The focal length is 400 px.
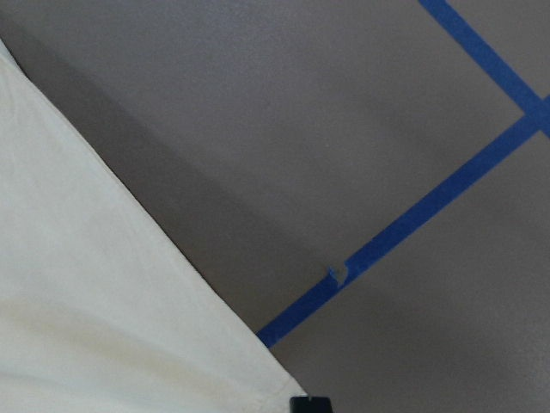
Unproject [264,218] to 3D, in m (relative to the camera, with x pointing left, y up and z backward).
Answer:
(0.006, -0.007, -0.211)

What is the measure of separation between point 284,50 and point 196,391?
17.5 centimetres

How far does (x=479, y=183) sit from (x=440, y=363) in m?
0.09

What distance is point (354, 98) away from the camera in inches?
8.15

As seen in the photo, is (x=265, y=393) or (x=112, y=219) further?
(x=112, y=219)

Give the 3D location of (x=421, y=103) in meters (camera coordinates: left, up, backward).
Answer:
(-0.074, 0.051, -0.202)

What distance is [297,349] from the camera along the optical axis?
20.4cm

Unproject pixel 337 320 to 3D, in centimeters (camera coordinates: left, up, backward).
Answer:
(-3.1, -5.9, -20.2)

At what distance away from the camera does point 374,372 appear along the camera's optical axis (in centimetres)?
19.8

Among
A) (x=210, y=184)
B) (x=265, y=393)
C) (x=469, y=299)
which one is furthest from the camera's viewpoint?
(x=210, y=184)

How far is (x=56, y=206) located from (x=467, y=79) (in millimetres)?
221

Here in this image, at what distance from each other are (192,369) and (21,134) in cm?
15.5

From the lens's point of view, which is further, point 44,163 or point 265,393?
point 44,163

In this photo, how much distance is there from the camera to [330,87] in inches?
8.24

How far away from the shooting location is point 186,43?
0.22 meters

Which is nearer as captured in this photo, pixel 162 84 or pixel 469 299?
pixel 469 299

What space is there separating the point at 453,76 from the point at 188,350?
0.19m

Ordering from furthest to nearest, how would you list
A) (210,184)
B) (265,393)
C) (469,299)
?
(210,184) > (469,299) > (265,393)

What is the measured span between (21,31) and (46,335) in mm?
181

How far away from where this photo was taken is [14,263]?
0.675ft

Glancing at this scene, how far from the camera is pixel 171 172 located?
8.68 inches

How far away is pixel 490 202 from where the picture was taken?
0.19 metres

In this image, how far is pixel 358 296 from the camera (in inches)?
7.91
